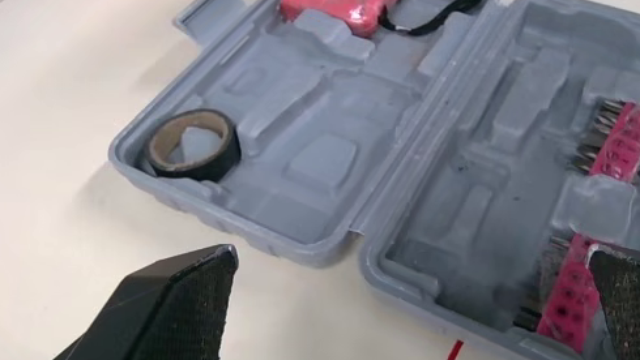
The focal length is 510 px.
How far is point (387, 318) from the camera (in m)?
0.199
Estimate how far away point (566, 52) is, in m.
0.268
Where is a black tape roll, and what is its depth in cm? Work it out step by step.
Position in the image: (212, 167)
Edge pixels: (146, 144), (238, 144)
Span in the image = 238 − 146 = 92 px
Physical span ≈ 4.3 cm
Distance = focal length × physical span / span in the image = 510 × 4.3 / 92 = 23.8 cm
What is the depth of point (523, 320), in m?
0.184
